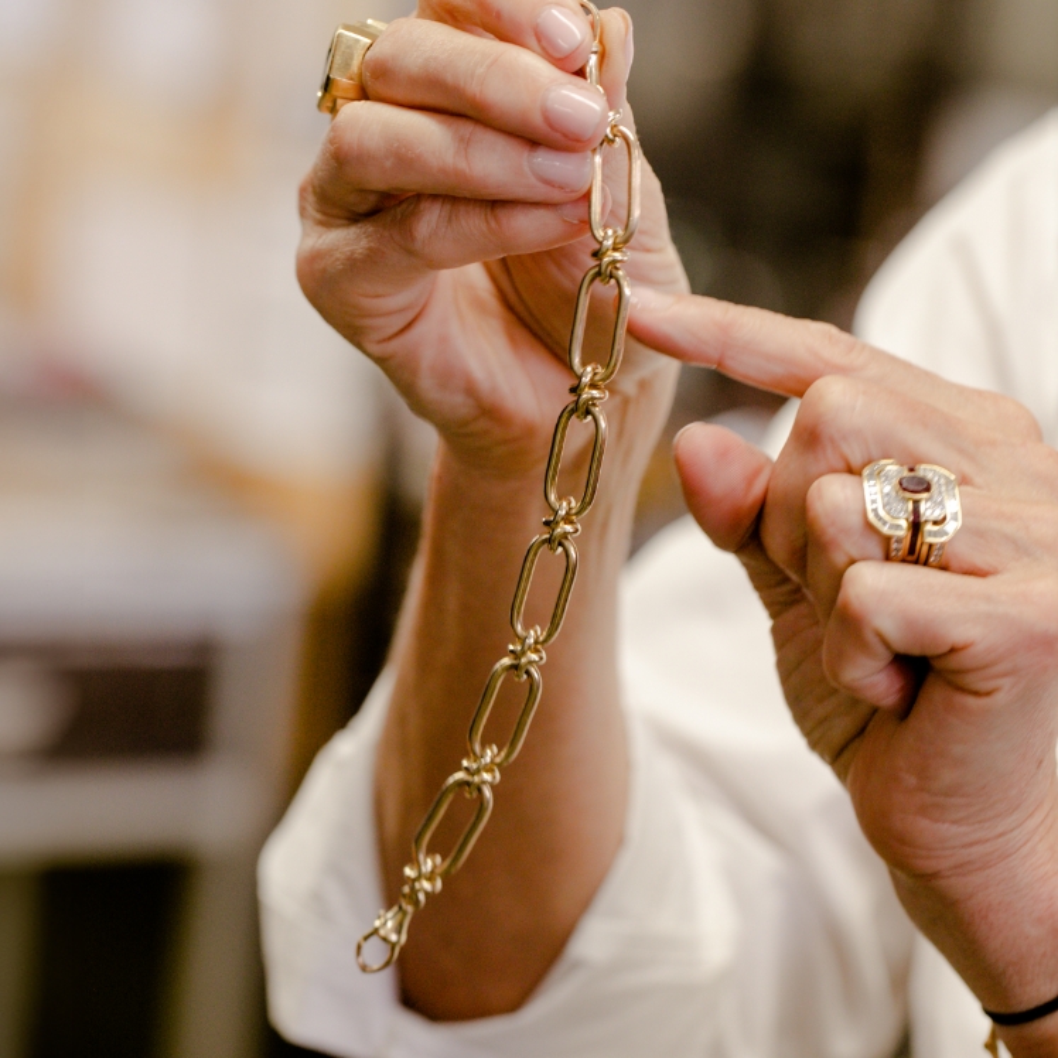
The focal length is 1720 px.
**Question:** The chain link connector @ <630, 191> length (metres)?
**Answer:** That's around 0.022 m.

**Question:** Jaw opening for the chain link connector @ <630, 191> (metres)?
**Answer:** Approximately 0.008 m.

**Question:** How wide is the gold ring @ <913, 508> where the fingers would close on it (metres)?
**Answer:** About 0.020 m, judging by the image.

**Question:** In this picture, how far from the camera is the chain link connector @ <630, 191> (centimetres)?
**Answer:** The depth is 29.4 cm.

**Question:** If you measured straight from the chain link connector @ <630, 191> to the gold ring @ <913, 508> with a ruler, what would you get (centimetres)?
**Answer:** 7.3 cm

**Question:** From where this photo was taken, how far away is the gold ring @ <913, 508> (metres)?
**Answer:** It's about 0.299 m away.

